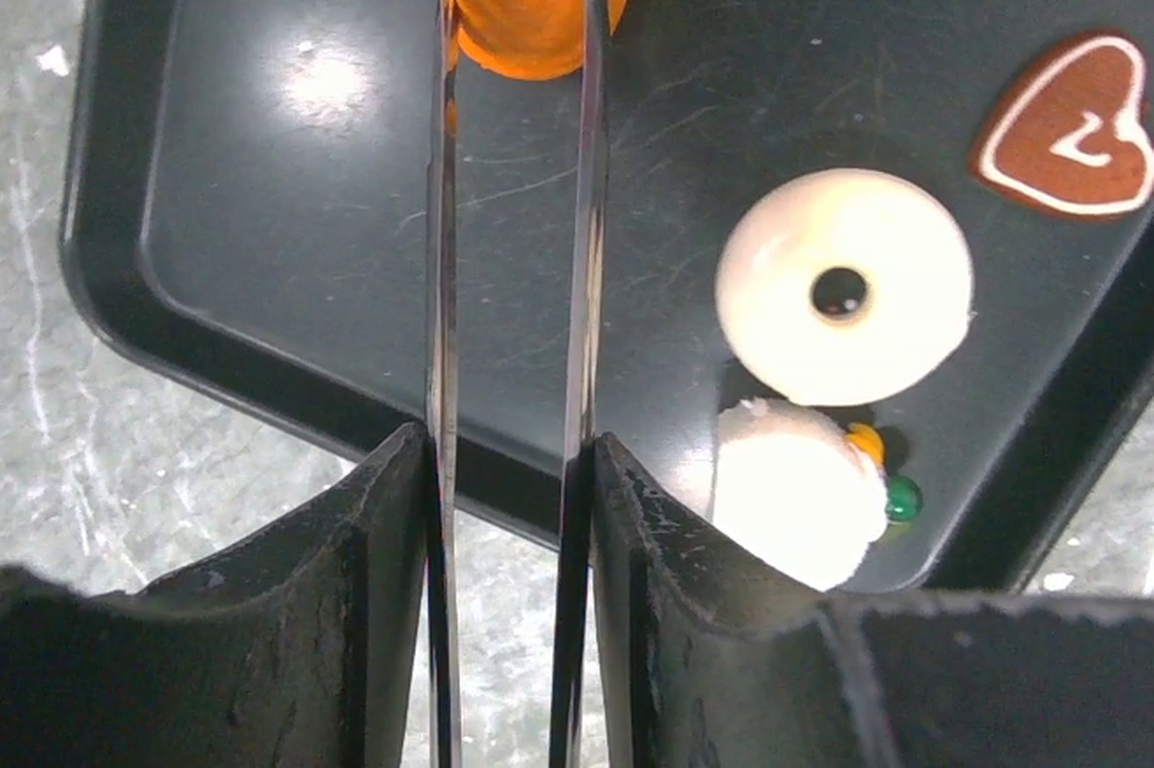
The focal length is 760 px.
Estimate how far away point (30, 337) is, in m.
0.318
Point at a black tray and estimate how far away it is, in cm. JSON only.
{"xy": [823, 49], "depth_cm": 22.0}
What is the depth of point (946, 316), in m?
0.206
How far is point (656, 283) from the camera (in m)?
0.250
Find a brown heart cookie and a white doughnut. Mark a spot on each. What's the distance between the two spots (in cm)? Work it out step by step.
Brown heart cookie: at (1065, 155), depth ≈ 20.5 cm
White doughnut: at (854, 220), depth ≈ 20.6 cm
Gap across the image ≈ 6.1 cm
Depth gap = 20.6 - 20.5 = 0.1 cm
Straight-line distance = √(gap across the image² + depth gap²) = √(6.1² + 0.1²) = 6.1 cm
